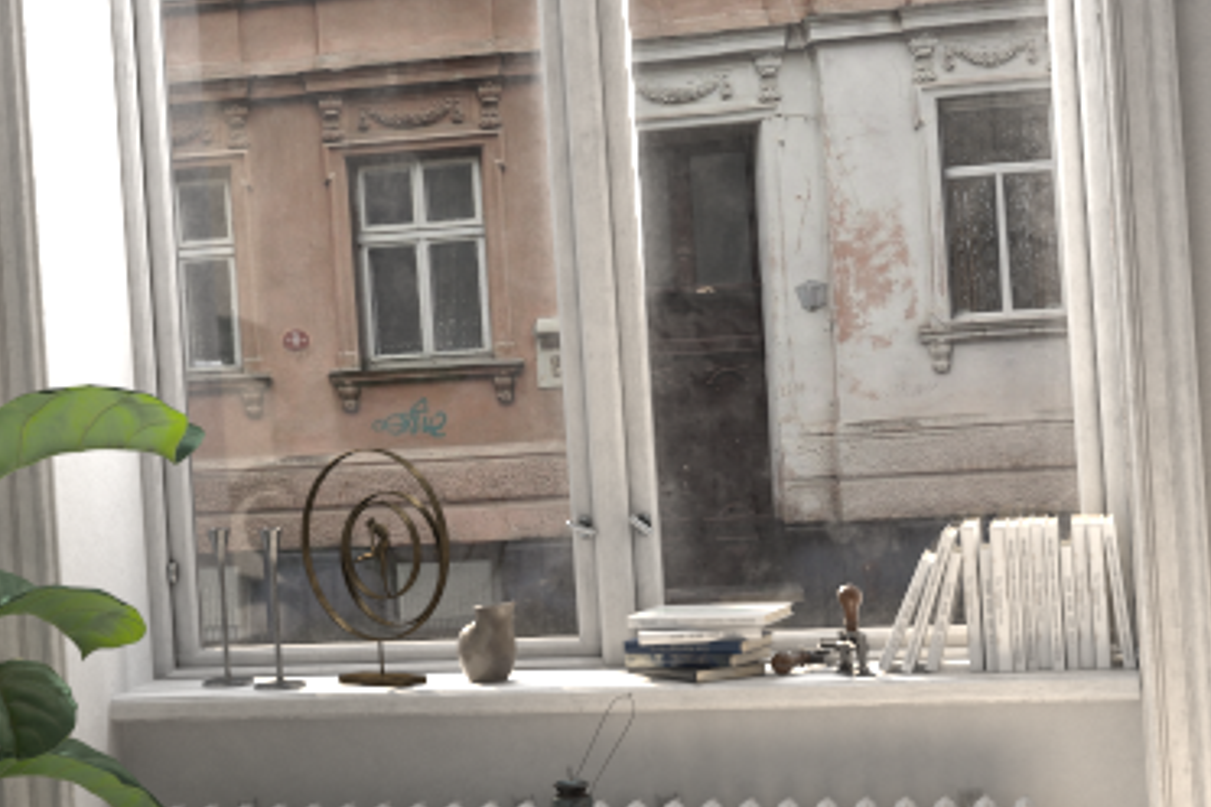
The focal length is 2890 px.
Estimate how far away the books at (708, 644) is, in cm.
503.7
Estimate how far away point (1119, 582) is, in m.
4.811
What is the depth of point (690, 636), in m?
5.015
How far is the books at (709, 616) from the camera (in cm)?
503.8
